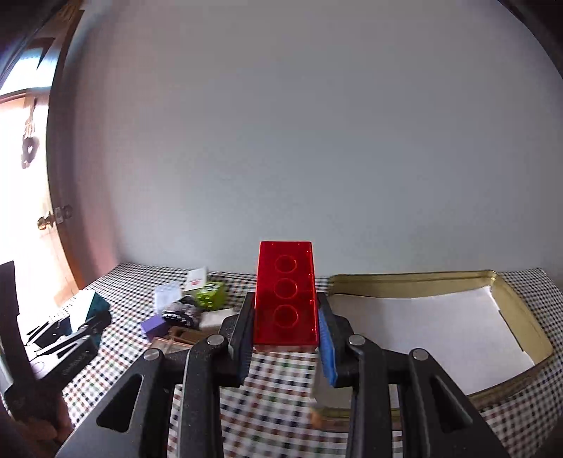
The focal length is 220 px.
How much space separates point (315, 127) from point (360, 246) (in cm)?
20.5

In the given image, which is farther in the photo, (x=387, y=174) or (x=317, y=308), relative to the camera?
(x=387, y=174)

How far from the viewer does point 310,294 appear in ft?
0.362

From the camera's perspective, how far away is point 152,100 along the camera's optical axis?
337 mm

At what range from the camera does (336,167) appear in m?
0.312

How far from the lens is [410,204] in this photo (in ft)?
0.979

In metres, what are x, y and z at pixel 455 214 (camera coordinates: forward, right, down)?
(0.279, 0.291, -0.046)

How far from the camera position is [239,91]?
297 mm

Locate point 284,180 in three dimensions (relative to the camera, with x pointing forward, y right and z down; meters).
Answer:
(0.342, 0.003, -0.099)

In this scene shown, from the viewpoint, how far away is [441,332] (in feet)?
0.661

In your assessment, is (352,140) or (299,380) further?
(352,140)

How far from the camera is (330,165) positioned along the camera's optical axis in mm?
313

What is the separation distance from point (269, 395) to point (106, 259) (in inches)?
29.20

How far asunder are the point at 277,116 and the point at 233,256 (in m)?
0.272

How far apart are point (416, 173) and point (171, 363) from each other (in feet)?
1.188

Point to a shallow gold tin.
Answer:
(507, 292)

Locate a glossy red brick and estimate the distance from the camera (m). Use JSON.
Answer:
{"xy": [286, 292], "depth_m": 0.112}

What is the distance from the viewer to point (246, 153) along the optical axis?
34.0 cm

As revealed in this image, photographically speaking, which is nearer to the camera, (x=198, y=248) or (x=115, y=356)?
(x=115, y=356)
